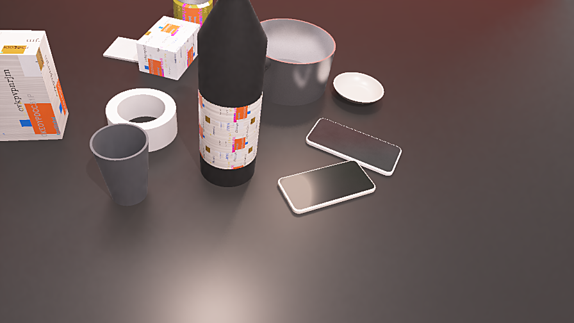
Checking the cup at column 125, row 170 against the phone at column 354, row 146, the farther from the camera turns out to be the phone.
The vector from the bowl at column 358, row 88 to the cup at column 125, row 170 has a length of 20.6 inches.
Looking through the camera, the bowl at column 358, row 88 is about 36.1 inches away.
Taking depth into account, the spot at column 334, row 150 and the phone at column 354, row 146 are 1.6 inches apart.
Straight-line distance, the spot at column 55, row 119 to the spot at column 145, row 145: 8.1 inches.
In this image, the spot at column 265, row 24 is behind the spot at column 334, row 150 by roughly 5.0 inches.
